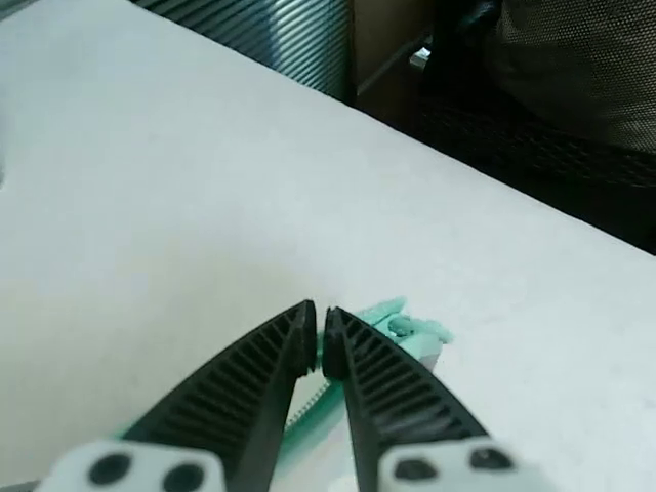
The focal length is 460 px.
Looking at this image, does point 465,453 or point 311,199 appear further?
point 311,199

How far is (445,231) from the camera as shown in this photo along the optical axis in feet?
1.14

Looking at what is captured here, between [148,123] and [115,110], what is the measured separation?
3.1 centimetres

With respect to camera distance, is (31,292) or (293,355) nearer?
(293,355)

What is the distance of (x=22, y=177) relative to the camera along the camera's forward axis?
0.35 meters

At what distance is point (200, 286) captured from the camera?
0.32 metres

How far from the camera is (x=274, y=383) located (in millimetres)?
100

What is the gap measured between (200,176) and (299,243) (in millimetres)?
96

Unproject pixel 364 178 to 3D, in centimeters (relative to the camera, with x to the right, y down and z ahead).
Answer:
(2.1, -5.3, 36.4)

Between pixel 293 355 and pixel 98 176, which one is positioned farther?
pixel 98 176

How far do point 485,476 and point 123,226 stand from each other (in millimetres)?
321

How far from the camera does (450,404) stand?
0.311ft

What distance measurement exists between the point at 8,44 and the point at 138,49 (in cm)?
11.6

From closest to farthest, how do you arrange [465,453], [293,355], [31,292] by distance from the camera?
[465,453], [293,355], [31,292]

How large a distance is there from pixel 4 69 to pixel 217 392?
17.24 inches

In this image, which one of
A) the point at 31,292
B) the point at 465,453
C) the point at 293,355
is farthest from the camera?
the point at 31,292

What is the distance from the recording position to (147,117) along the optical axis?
37.9 centimetres

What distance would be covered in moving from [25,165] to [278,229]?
0.20 metres

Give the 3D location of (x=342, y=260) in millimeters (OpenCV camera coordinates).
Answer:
(4, 10, 333)

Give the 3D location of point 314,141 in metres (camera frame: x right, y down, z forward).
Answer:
(-0.019, -0.085, 0.377)

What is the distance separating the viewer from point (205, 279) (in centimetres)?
32.2

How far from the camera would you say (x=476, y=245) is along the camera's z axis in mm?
344

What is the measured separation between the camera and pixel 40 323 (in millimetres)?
302
